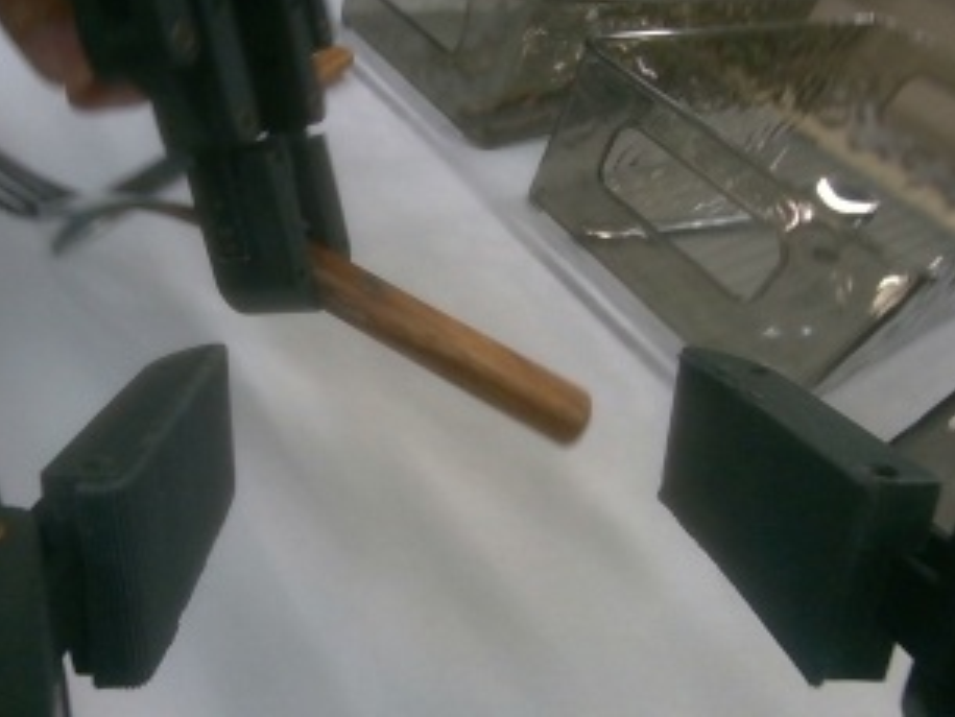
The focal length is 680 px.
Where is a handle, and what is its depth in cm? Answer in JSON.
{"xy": [452, 352], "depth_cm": 16.3}
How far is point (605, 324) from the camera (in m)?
0.277
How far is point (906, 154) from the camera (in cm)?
40.7
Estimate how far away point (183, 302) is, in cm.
23.7
